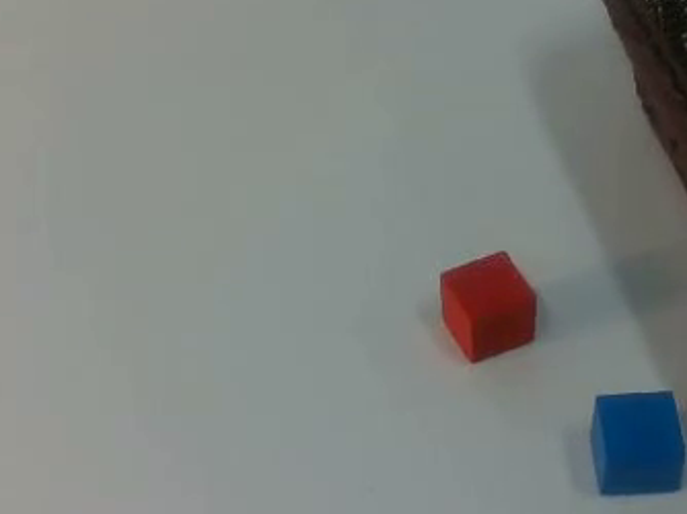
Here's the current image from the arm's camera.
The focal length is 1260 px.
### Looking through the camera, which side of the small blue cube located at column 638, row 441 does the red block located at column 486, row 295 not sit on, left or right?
right

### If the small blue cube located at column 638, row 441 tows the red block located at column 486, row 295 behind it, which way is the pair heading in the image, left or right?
right

